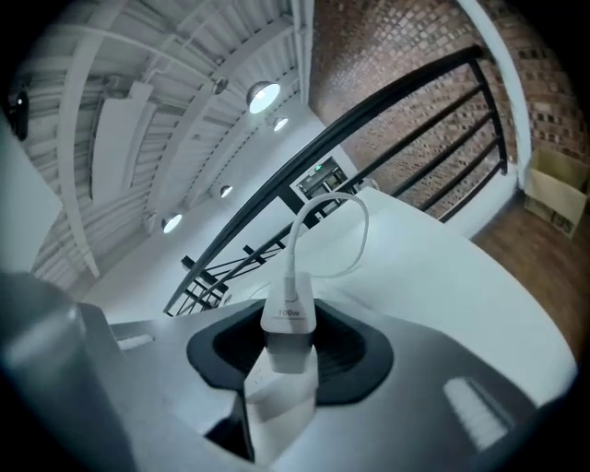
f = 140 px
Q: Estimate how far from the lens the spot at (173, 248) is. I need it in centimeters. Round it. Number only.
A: 328
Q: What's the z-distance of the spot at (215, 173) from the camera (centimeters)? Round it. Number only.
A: 468
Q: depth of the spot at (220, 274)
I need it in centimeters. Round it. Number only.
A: 325
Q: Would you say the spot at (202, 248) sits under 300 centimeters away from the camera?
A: no
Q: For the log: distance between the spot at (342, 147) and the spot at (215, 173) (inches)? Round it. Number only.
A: 184
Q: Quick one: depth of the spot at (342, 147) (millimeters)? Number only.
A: 4053
